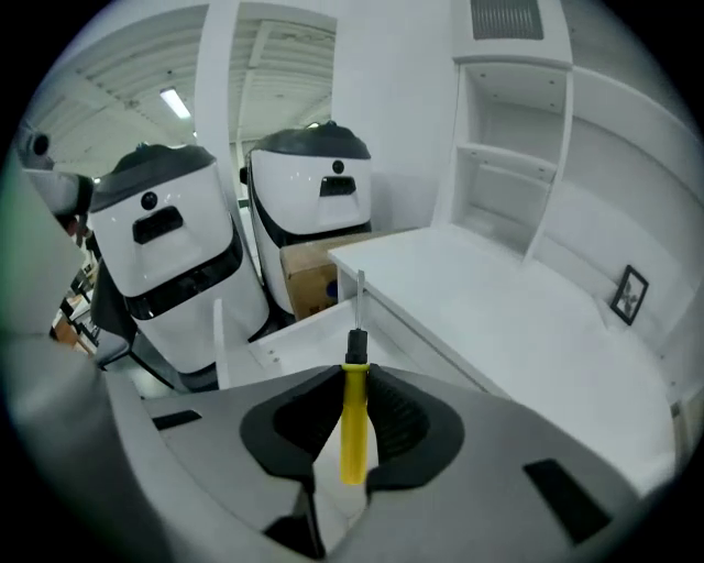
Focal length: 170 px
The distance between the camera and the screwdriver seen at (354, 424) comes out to 10 cm.
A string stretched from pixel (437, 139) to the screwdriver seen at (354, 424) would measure 95 cm.
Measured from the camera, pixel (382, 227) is 105 cm away.
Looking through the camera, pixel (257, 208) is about 68 cm away.
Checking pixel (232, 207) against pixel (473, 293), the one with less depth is pixel (473, 293).
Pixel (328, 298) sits 55 cm from the camera.
